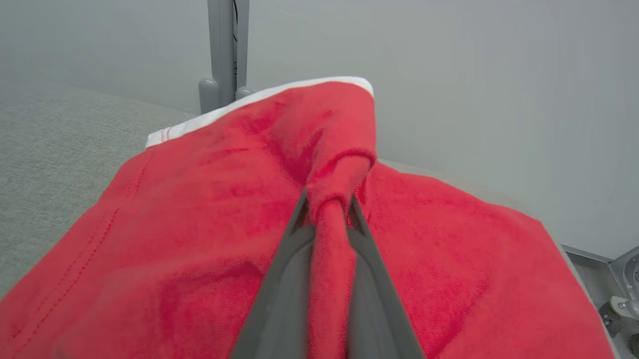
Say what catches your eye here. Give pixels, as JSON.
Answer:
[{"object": "white band", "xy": [247, 99]}, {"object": "red garment", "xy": [191, 231]}]

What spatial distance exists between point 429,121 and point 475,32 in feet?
0.534

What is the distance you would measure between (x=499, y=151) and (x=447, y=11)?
296 mm

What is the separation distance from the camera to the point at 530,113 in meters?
0.482

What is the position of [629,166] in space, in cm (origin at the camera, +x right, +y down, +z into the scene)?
(62.1, -2.5, 52.9)

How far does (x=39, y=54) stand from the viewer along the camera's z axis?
0.520 meters

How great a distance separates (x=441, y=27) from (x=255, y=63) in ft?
0.975

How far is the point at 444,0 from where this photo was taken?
38.3 centimetres

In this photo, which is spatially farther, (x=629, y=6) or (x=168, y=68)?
(x=168, y=68)

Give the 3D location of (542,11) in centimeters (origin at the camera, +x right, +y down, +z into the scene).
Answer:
(31.0, -23.4, 37.3)

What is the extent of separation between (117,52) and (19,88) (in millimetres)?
307

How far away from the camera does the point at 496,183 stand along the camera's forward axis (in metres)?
0.604

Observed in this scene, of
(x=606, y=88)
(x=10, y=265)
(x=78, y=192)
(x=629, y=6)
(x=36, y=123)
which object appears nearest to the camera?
(x=10, y=265)

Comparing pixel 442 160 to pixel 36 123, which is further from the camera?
pixel 442 160

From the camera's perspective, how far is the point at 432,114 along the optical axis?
51.0 cm

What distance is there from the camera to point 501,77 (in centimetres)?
44.7

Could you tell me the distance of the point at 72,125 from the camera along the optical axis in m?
0.225

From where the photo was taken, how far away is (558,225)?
67.6 cm
